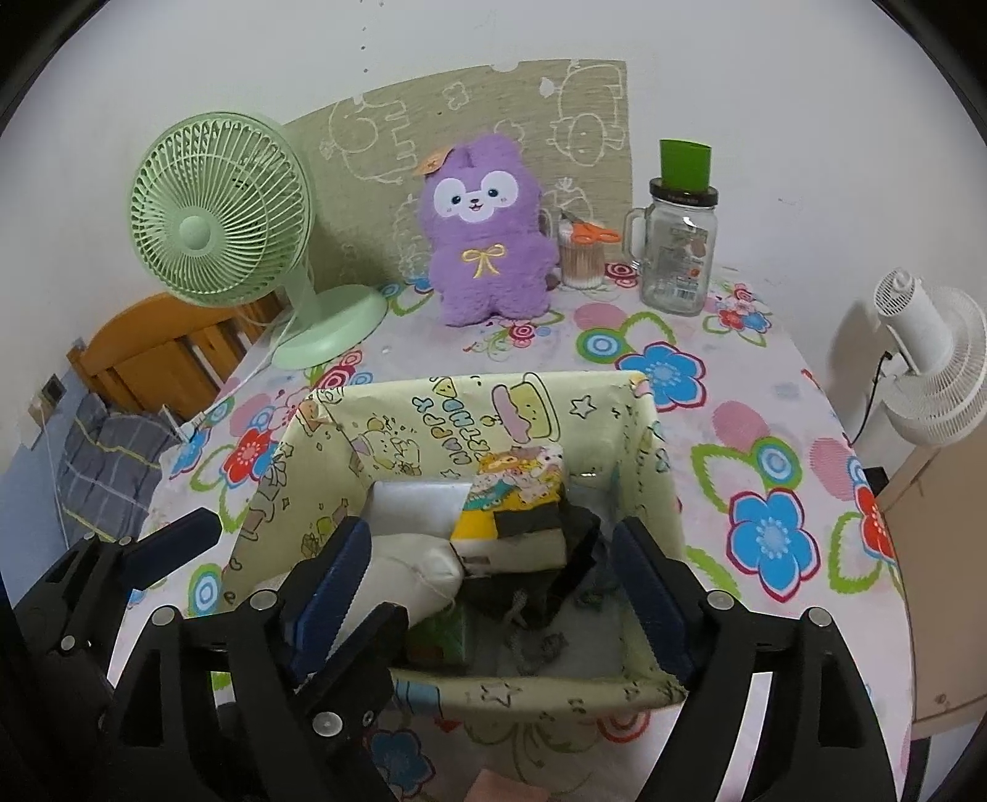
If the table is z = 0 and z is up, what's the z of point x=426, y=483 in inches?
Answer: 0.6 inches.
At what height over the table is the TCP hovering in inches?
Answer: 4.2 inches.
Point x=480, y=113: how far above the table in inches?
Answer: 8.6 inches.
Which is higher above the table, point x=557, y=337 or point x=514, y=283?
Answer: Point x=514, y=283.
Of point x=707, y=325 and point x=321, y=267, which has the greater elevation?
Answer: Point x=321, y=267.
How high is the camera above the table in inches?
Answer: 8.9 inches.
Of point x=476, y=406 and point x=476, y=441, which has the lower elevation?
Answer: Point x=476, y=441.
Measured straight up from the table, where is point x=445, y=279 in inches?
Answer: 2.1 inches.
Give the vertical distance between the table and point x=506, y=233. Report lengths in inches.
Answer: 3.6 inches.
